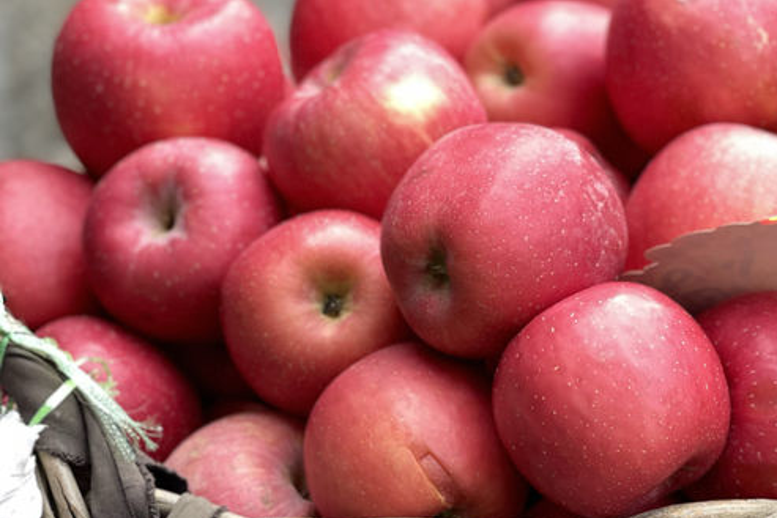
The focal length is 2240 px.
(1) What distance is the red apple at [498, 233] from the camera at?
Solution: 72 centimeters
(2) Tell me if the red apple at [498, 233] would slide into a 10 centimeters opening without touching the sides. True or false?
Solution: true
